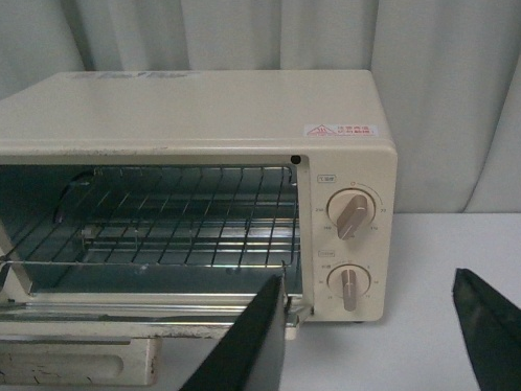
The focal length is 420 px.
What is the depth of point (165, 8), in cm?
43.8
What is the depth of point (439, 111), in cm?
48.7
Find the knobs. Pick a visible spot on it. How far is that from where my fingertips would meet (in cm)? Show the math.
Where the fingertips would meet: pixel (350, 280), depth ≈ 10.0 cm
Knobs: pixel (348, 214), depth ≈ 30.8 cm
Forward = object depth - fingertip depth = 30.8 - 10.0 = 20.8 cm
Right of the fingertips ≈ 1.5 cm
Down from the fingertips ≈ -0.2 cm
Straight-line distance = √(forward² + right² + down²) = √(20.8² + 1.5² + (-0.2)²) = 20.9 cm
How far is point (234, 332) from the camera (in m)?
0.078
